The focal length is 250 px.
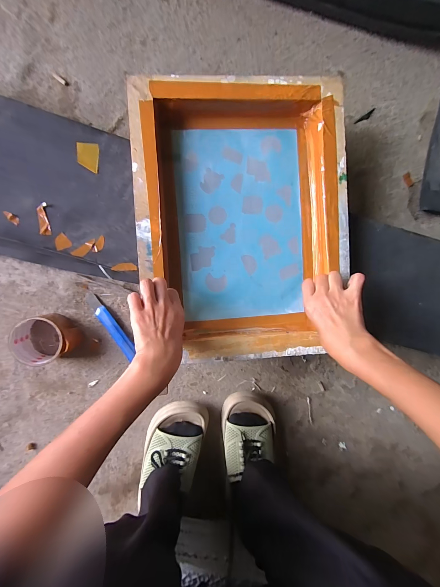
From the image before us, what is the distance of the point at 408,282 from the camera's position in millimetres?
434

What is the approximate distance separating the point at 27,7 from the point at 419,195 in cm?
78.3

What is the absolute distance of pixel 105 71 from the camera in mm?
438

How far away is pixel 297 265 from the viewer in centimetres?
41.6

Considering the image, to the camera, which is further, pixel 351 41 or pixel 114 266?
pixel 351 41

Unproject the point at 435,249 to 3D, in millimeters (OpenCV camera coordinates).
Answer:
(372, -76, 428)

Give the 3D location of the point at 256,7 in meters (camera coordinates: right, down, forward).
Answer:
(0.067, -0.531, 0.462)

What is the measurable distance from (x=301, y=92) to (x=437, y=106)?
0.33m

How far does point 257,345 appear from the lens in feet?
1.25

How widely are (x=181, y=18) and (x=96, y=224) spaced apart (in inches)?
16.01

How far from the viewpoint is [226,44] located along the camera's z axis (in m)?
0.46

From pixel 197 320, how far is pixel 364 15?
624 mm

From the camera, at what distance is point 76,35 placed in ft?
1.42

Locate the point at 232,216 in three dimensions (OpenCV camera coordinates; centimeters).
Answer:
(2.0, -12.6, 40.6)

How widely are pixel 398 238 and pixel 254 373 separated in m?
0.35

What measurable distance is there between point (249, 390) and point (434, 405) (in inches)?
12.03

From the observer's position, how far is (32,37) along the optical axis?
42.6 centimetres

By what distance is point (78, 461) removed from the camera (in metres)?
0.23

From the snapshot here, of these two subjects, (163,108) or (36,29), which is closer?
(163,108)

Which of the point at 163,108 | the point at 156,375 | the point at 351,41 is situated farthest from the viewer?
the point at 351,41

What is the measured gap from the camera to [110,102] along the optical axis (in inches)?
17.38

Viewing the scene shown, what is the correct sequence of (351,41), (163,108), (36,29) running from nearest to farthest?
1. (163,108)
2. (36,29)
3. (351,41)

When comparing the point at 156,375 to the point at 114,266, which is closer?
the point at 156,375
